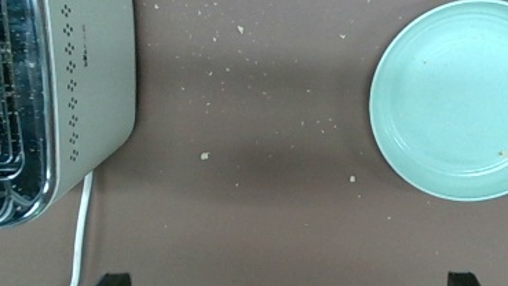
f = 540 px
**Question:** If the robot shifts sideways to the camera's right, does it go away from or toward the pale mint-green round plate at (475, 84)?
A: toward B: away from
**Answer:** A: toward

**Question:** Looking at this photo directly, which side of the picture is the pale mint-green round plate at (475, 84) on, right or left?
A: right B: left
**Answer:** A: right

